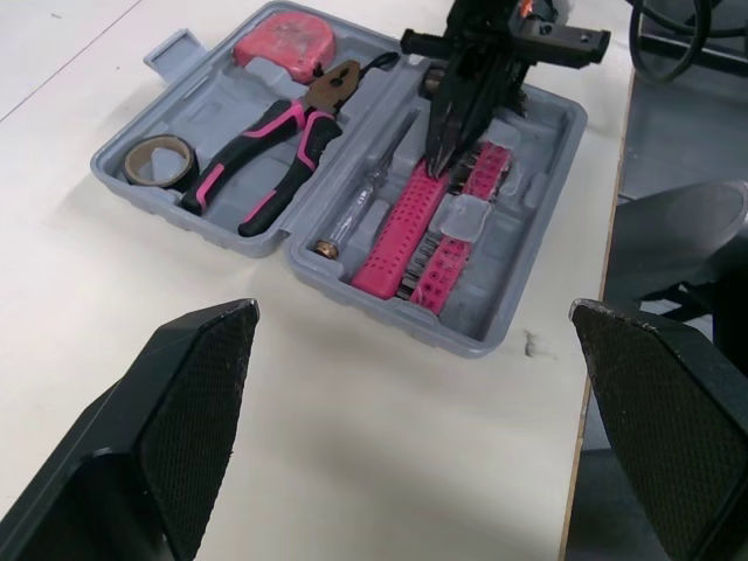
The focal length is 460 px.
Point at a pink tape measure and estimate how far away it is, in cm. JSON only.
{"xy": [283, 41], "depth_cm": 31.7}
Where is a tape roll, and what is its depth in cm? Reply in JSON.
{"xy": [158, 158], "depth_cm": 27.2}
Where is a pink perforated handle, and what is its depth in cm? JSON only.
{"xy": [402, 222], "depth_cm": 24.9}
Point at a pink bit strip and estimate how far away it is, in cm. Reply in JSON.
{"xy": [442, 274], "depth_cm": 24.0}
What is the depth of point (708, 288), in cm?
36.9
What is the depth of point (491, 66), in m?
0.254
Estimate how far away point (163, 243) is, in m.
0.252
